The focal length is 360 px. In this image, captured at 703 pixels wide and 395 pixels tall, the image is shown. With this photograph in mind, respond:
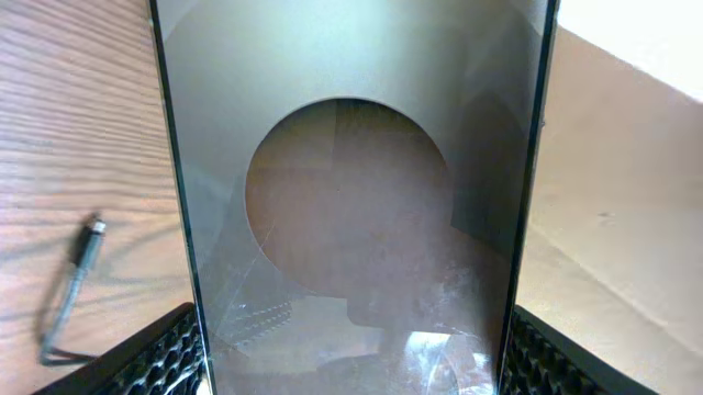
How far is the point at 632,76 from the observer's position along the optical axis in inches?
30.22

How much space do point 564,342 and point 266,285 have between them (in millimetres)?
65

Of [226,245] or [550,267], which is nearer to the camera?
[226,245]

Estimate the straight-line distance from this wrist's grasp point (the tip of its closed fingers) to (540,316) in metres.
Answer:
0.880

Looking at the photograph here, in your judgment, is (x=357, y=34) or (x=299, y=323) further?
(x=299, y=323)

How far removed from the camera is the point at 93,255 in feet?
0.704

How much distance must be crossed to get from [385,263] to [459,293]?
0.020 m

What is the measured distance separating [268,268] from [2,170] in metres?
0.145

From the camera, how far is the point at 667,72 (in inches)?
28.42

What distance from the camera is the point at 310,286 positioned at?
0.085m

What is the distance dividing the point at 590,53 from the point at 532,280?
53.7cm

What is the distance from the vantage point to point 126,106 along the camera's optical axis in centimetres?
17.0

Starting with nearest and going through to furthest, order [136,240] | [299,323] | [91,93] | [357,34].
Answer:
1. [357,34]
2. [299,323]
3. [91,93]
4. [136,240]

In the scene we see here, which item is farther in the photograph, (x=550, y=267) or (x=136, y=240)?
(x=550, y=267)

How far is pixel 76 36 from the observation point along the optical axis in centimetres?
13.5

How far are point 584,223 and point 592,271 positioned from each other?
10.8 cm

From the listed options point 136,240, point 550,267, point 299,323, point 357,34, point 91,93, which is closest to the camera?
point 357,34

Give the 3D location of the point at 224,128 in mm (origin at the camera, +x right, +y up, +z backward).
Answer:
(-27, 14, -74)

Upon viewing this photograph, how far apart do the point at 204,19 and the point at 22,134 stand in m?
0.132

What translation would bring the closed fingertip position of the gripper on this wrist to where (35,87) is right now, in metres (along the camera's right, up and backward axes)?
(-0.122, 0.076, -0.041)

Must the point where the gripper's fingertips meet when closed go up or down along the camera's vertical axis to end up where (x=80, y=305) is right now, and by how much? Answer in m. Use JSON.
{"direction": "down", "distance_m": 0.040}

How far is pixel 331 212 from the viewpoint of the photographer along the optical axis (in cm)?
7.9

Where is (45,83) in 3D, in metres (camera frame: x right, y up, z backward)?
(-0.121, 0.045, -0.138)

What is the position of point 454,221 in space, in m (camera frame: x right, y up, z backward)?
(0.022, -0.005, -0.079)

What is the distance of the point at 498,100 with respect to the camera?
7.1 cm

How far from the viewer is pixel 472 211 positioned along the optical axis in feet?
0.257

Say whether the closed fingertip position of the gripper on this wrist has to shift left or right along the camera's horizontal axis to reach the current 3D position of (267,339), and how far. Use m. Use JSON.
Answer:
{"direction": "left", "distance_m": 0.021}
